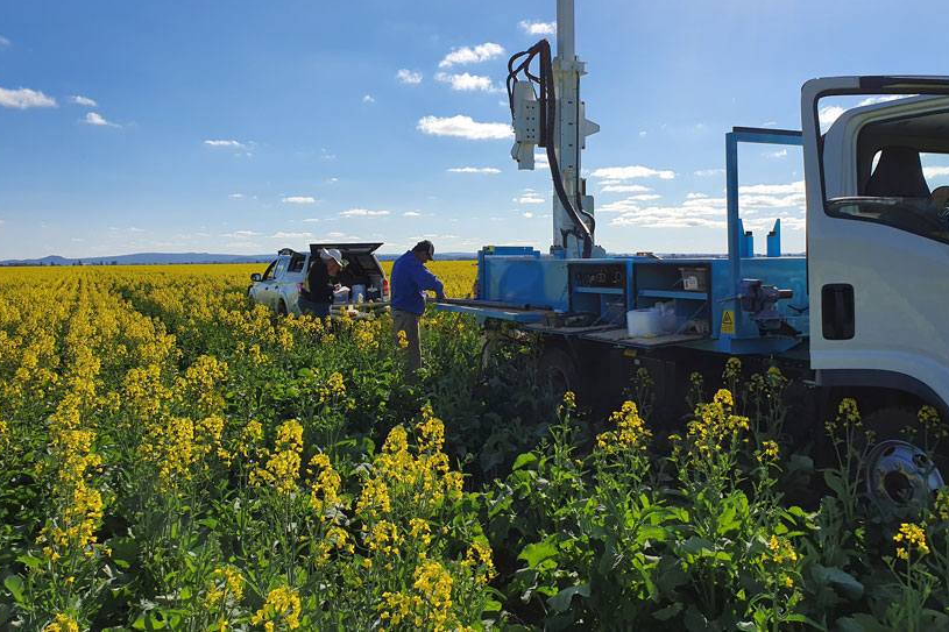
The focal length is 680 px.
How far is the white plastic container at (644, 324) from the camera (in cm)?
580.5
